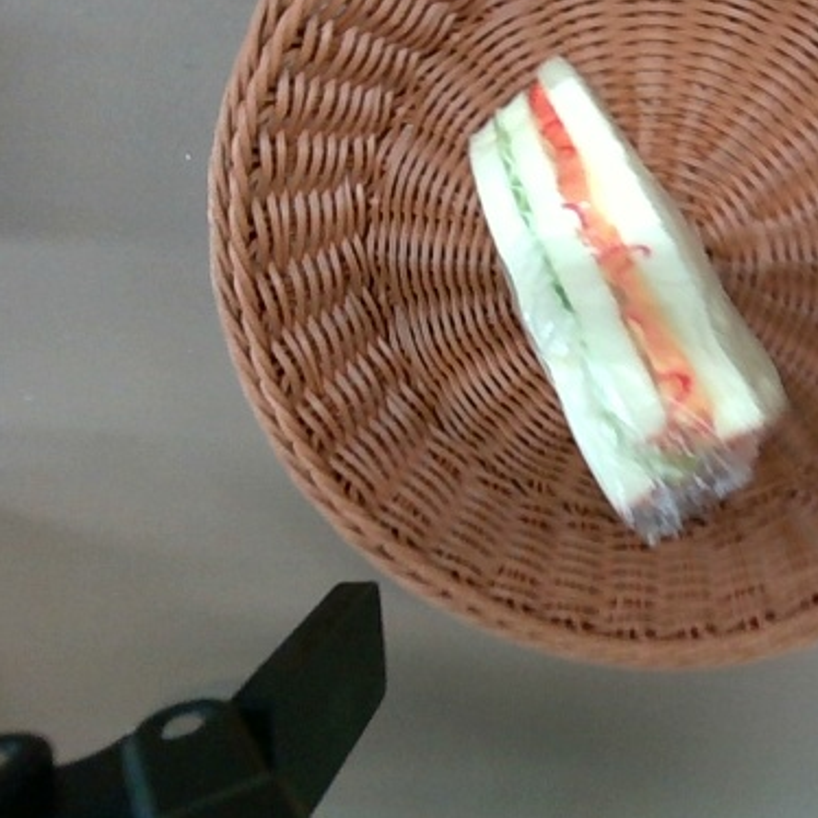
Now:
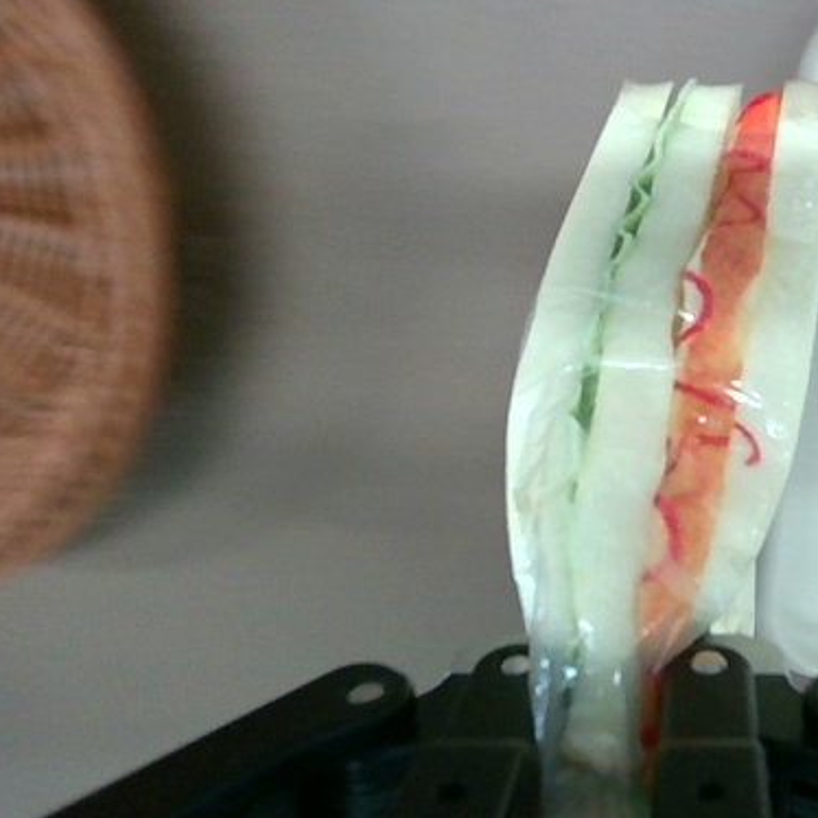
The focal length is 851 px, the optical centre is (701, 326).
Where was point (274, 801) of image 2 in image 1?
on the gripper
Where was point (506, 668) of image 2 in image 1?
on the gripper
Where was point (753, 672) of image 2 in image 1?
on the gripper
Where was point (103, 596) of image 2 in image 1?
[808, 649]
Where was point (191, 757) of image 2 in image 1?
on the gripper
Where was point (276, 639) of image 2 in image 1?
out of view
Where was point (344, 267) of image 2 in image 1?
out of view
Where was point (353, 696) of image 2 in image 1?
on the gripper
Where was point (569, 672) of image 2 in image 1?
moved
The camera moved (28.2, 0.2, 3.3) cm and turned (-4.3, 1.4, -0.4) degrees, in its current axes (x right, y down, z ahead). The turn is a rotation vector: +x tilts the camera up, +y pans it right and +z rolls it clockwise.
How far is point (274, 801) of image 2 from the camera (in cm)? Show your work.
In image 1: it moves with the camera, so can't triangulate
Depth by eye ≈ 9.6 cm
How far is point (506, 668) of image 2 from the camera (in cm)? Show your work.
In image 1: it moves with the camera, so can't triangulate
Depth by eye ≈ 11.6 cm
